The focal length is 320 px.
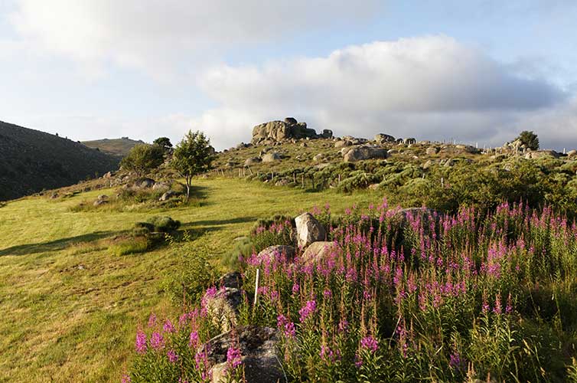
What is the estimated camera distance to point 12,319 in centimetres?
914

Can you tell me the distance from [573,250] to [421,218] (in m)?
3.67

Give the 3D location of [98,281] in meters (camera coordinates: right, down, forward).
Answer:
(-7.02, 3.32, 11.78)

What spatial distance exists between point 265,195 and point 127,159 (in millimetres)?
42208

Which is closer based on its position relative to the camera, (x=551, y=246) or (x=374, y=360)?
(x=374, y=360)

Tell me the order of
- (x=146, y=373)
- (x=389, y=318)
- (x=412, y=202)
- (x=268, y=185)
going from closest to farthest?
(x=146, y=373) < (x=389, y=318) < (x=412, y=202) < (x=268, y=185)

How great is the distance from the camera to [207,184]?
42.6 metres

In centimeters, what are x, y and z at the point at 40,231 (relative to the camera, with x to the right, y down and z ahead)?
(-1699, 275, 2183)

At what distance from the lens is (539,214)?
11.8 meters

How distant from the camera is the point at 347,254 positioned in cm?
720

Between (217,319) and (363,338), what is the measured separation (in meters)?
3.66

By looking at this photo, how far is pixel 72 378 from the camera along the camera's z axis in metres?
6.21

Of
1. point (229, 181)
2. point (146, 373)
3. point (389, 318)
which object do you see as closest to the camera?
point (146, 373)

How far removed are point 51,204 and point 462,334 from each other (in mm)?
42994

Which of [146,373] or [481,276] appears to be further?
[481,276]

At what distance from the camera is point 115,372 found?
614cm

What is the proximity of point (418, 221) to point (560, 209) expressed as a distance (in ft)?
22.3

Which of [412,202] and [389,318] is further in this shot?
[412,202]

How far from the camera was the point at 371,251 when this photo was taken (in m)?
9.16

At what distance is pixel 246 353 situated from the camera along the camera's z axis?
4.54 meters

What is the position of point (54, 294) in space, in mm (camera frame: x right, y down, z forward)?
(-7965, 3507, 10867)

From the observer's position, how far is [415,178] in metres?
25.8

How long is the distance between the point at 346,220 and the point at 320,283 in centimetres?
538
